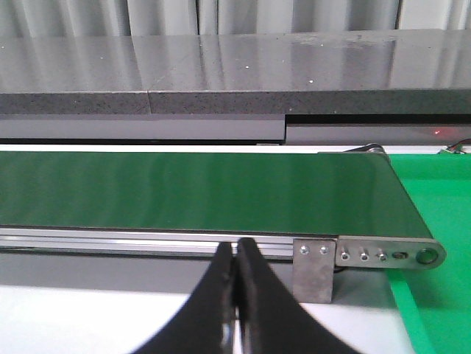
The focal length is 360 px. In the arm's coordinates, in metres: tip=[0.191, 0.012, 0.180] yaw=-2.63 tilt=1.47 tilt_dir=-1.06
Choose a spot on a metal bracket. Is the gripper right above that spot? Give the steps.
Metal bracket: at (313, 254)
Going straight down, the gripper lands: below the image
Error right in the image ≈ 0.058 m
Error up in the image ≈ 0.145 m
Image right, in the arm's axes = (cos(yaw), sin(yaw)) = (cos(-2.63), sin(-2.63)) = (-0.872, -0.490)
Image up, in the arm's axes = (-sin(yaw), cos(yaw)) = (0.490, -0.872)
Move = error right × image right + error up × image up = 0.058 × (-0.872, -0.490) + 0.145 × (0.490, -0.872) = (0.020, -0.155) m
Target = tip + move = (0.191, 0.012) + (0.020, -0.155) = (0.211, -0.143) m
Distance to move = √(0.020² + (-0.155)²) = 0.156 m
Lined up (within 0.02 m)? 0.156 ≥ 0.02, so no
